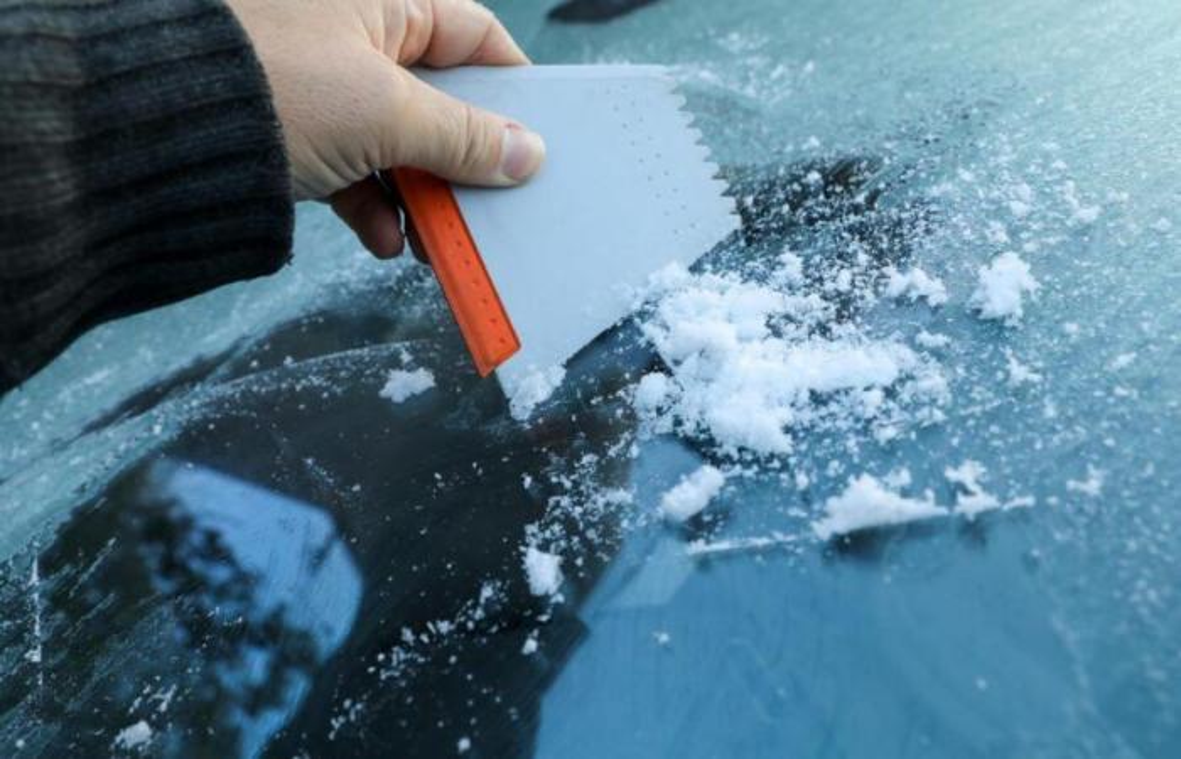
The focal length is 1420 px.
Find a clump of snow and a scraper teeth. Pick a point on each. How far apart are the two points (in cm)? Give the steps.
Clump of snow: at (775, 365), depth ~ 46.1 cm
Scraper teeth: at (701, 149), depth ~ 52.8 cm
Difference across the image ~ 8.3 cm
Depth difference = 52.8 - 46.1 = 6.7 cm
Distance = sqrt(difference across the image**2 + depth difference**2) = sqrt(8.3**2 + 6.7**2) = 10.7 cm
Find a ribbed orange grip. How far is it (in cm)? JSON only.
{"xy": [458, 267], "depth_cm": 48.4}
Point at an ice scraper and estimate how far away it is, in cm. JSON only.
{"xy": [566, 211], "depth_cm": 50.1}
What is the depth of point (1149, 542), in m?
0.397
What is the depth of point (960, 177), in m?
0.521
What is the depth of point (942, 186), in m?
0.521
